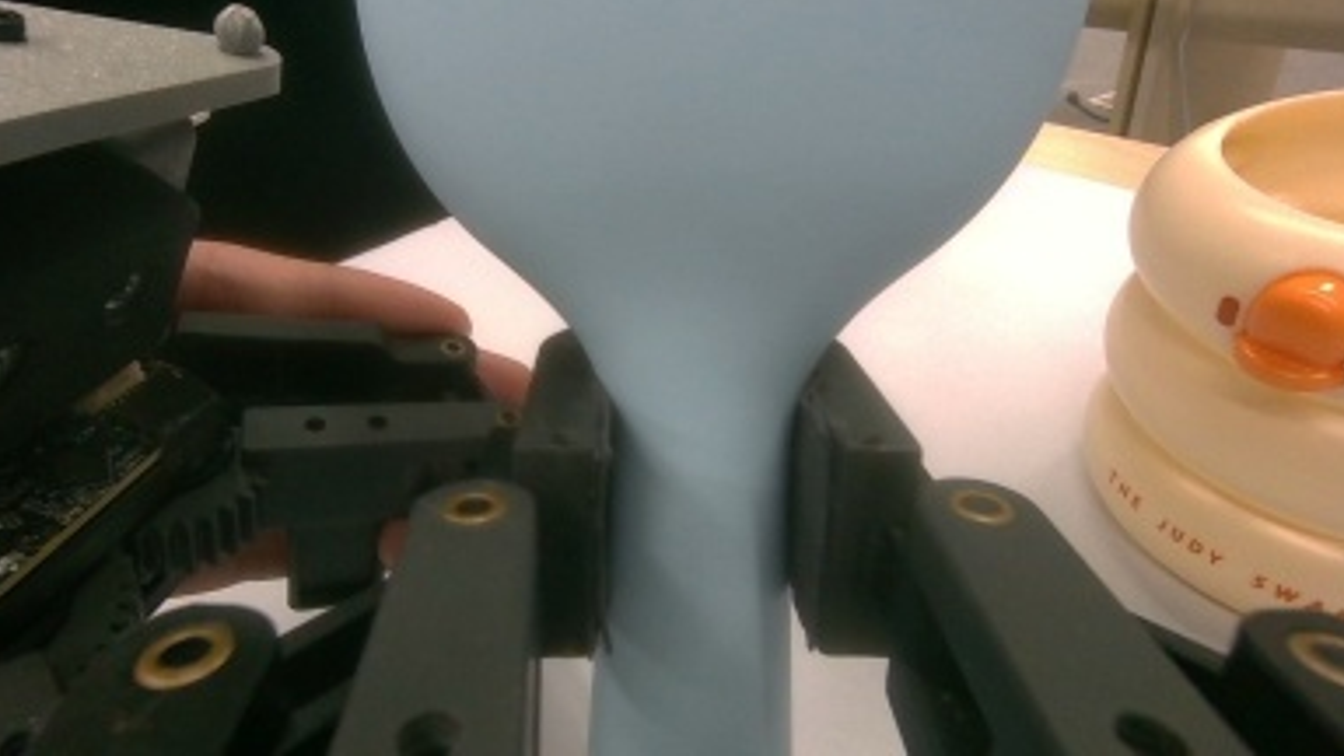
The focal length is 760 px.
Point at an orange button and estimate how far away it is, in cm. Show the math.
Location: (1303, 327)
Edge pixels: (1298, 274), (1298, 390)
Size in pixels = 390 - 274 = 116 px
Real size ≈ 2.1 cm
Depth = focal length * real size / size in pixels = 760 * 2.1 / 116 = 13.8 cm
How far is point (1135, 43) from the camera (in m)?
1.447
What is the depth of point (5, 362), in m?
0.096
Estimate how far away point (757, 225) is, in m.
0.075
